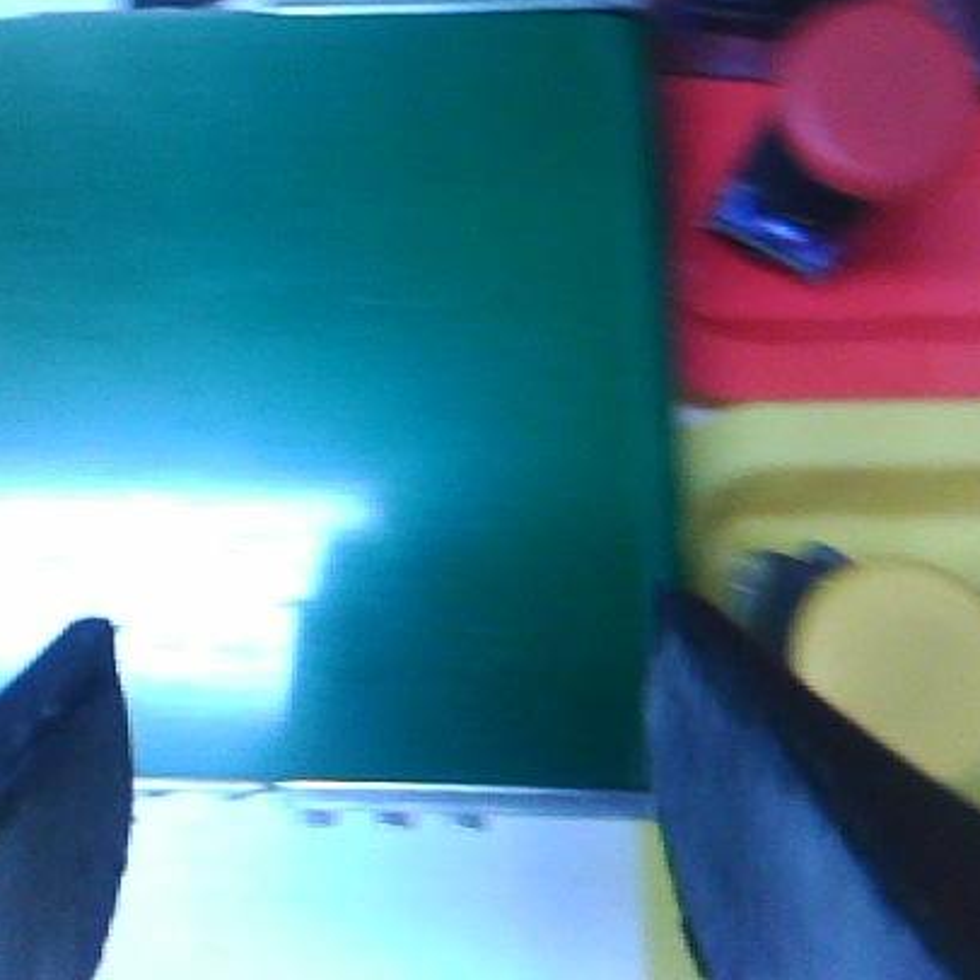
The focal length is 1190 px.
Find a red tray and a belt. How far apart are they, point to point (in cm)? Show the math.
Red tray: at (964, 305), depth ≈ 29.8 cm
Belt: at (97, 305), depth ≈ 23.4 cm
Gap across the image ≈ 20.1 cm
Depth gap = 29.8 − 23.4 = 6.4 cm
Straight-line distance = √(gap across the image² + depth gap²) = √(20.1² + 6.4²) = 21.1 cm
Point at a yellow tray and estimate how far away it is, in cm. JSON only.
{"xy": [771, 476], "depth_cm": 27.0}
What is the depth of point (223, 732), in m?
0.22
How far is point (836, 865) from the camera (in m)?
0.07
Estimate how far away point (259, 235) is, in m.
0.23
